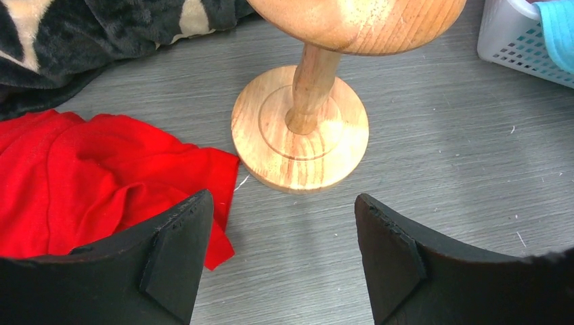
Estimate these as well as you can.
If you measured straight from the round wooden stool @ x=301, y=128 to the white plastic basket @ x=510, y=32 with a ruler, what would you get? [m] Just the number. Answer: 0.269
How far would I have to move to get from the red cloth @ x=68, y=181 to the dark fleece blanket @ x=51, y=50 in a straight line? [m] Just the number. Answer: 0.123
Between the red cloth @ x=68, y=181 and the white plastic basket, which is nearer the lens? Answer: red cloth
